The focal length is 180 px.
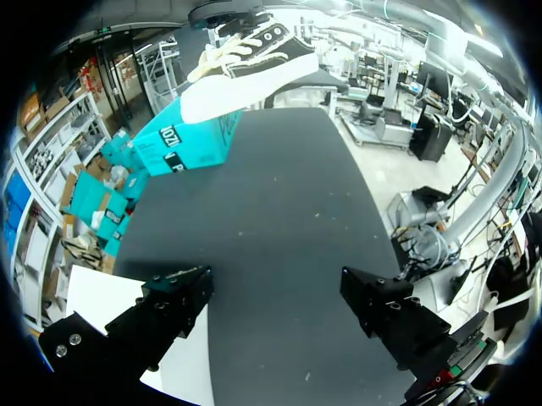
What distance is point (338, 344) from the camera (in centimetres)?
21.9

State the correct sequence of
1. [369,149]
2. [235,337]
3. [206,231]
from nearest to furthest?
[235,337] < [206,231] < [369,149]

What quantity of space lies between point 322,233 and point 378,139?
190.4 cm

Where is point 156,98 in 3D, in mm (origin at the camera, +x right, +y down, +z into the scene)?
(-2472, -2256, 2546)

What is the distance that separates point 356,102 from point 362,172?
2026 mm

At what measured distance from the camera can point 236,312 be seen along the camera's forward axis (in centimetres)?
26.6

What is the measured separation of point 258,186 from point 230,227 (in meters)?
0.127

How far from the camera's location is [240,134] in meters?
0.608

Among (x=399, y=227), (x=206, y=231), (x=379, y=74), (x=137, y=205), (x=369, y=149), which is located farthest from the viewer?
(x=379, y=74)

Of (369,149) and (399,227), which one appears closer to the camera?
(399,227)

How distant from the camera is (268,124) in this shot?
2.111 feet

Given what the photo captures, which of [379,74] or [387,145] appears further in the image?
[379,74]

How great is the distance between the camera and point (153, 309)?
0.052m

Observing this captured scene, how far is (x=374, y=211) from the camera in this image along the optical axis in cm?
37.3

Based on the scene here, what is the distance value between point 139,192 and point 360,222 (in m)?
1.725

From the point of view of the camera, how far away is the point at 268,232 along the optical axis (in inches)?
14.21

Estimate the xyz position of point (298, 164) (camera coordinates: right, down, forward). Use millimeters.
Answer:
(61, -120, 483)

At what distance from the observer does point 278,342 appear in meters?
0.231

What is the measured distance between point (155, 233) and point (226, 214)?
19.9cm

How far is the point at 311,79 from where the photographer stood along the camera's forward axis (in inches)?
47.16

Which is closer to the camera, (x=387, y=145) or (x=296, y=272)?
(x=296, y=272)

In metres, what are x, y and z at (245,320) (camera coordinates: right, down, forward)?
(-0.053, 0.191, 0.258)

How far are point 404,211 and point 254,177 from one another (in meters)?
0.947
